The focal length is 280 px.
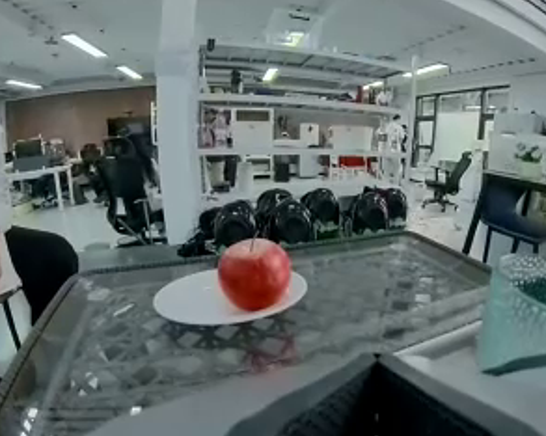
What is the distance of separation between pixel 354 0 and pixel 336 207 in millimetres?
2567

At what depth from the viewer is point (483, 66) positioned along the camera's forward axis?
3.932 metres

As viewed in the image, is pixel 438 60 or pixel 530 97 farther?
pixel 438 60

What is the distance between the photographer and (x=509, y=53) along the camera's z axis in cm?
285.3

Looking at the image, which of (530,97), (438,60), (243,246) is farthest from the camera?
(438,60)

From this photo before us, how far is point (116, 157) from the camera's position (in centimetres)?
237.5

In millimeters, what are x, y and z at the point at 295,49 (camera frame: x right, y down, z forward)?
(111, -1366, 2117)

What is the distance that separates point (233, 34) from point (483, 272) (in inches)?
194.21

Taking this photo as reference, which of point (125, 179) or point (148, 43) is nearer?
point (125, 179)

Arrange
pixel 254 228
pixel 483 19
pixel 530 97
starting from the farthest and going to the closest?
pixel 530 97 → pixel 483 19 → pixel 254 228

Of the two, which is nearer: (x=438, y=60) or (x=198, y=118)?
(x=198, y=118)

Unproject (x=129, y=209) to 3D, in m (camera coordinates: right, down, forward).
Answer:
(-1.238, -0.069, 2.473)

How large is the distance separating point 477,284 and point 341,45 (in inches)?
201.70

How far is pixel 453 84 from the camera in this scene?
483.3cm

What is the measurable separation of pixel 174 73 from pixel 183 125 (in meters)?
0.381

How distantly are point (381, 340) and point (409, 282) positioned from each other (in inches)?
5.49

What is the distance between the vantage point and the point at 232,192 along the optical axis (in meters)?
2.652

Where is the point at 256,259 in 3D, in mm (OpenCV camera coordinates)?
(-17, 42, 288)

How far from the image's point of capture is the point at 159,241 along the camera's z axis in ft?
9.321

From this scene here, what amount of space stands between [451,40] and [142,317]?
16.033 feet

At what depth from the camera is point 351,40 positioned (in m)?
4.029

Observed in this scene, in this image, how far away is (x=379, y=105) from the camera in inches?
97.54

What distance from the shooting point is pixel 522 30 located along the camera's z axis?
207.1 centimetres
